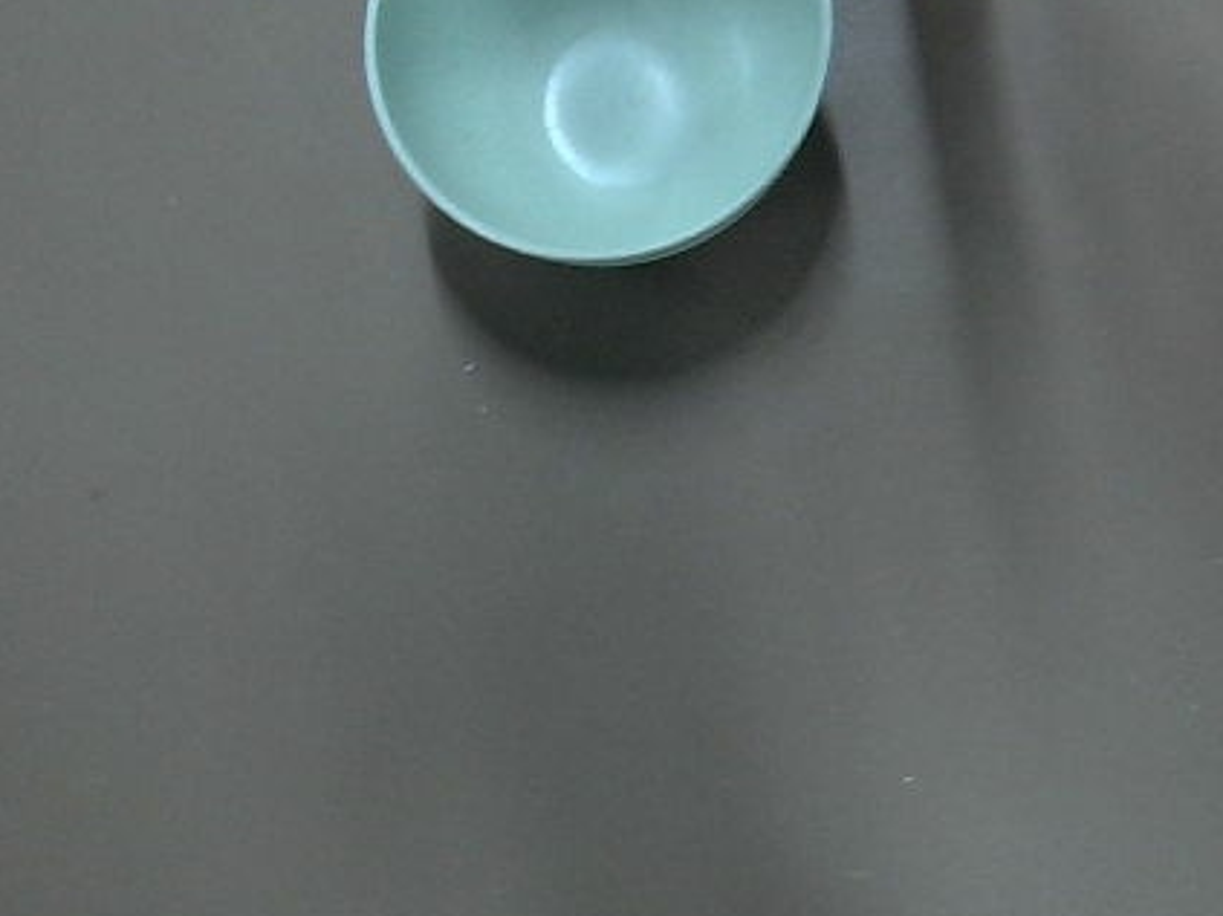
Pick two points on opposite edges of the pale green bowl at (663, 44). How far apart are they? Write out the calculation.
Physical span ≈ 13.4 cm
Edge pixels: (365, 44), (828, 44)
Span in the image = 828 - 365 = 463 px
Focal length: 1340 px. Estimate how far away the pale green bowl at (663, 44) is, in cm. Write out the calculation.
Depth = focal length * physical span / span in the image = 1340 * 13.4 / 463 = 38.8 cm
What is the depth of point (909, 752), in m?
0.407
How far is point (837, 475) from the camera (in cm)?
41.7
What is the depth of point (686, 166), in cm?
42.3
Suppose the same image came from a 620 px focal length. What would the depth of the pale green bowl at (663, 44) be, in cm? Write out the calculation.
Depth = focal length * physical span / span in the image = 620 * 13.4 / 463 = 17.9 cm
